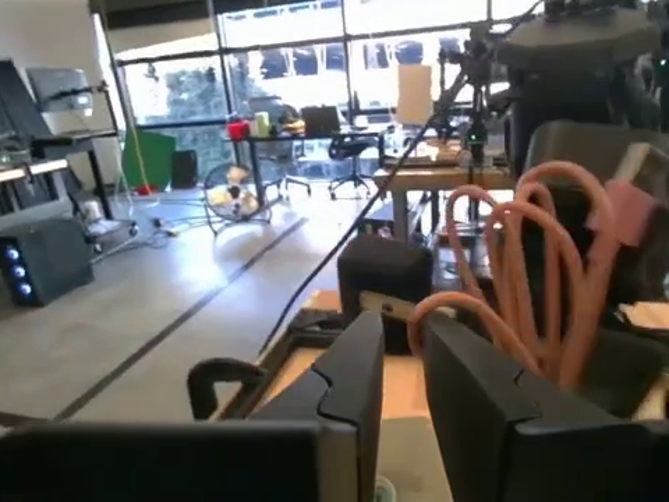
Taking depth into account, point (87, 269) and point (27, 29) are 2.37 m apart.
The distance of point (233, 354) from point (11, 289) is about 1.89 m.
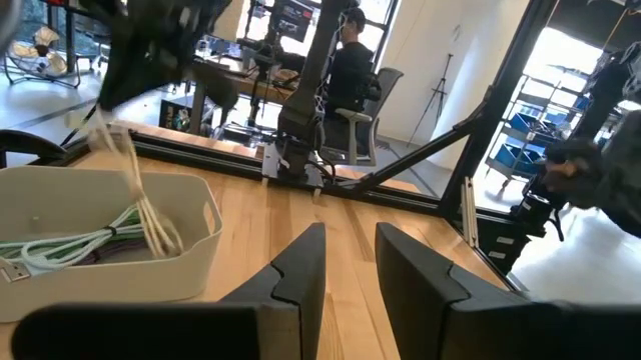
Taking depth into account, point (177, 123) and point (139, 110) are 1.28 m apart.
The distance of point (614, 275) from point (83, 258) is about 3.93 m.
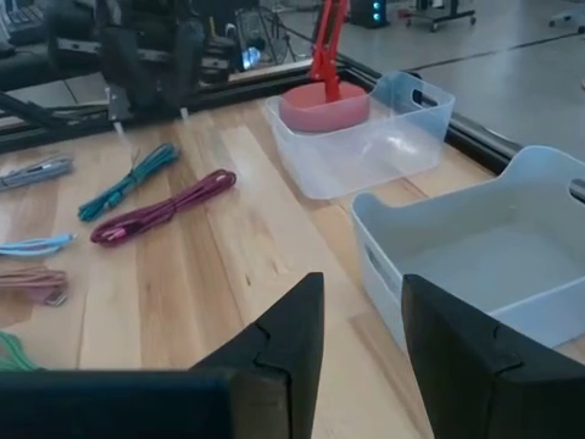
Taking depth into account, point (332, 416) and point (191, 266) are 0.20 m apart.
The distance of point (224, 360) from point (531, 67) is about 4.18 m.
